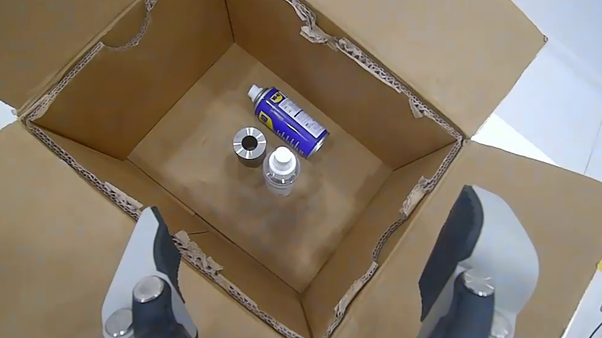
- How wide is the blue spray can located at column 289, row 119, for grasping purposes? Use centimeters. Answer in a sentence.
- The blue spray can located at column 289, row 119 has a width of 4.4 cm.
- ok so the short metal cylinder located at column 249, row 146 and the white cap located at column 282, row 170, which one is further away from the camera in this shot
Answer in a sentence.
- Of the short metal cylinder located at column 249, row 146 and the white cap located at column 282, row 170, the more distant from the viewpoint is the short metal cylinder.
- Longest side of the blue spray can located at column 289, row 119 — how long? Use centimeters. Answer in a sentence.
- The real-world length of the blue spray can located at column 289, row 119 comes to approximately 11.6 cm.
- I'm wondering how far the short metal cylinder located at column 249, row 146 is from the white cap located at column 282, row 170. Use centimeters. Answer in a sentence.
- The vector from the white cap located at column 282, row 170 to the short metal cylinder located at column 249, row 146 has a length of 9.8 cm.
